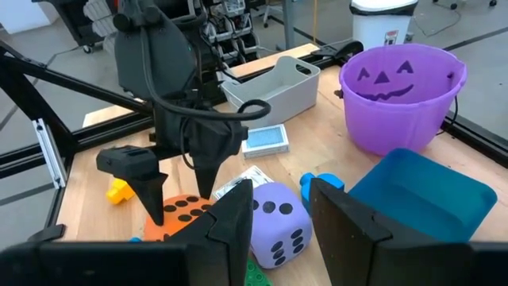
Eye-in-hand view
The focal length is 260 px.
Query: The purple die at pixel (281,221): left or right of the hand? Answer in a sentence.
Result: The lateral correction needed for the purple die at pixel (281,221) is to the right.
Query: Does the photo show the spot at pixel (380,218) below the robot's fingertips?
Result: Yes.
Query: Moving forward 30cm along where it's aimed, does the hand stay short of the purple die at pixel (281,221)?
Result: No
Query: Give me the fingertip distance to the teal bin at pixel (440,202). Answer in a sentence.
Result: Right now, the teal bin at pixel (440,202) is 36.3cm from the gripper tips.
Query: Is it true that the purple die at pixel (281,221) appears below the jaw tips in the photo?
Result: Yes.
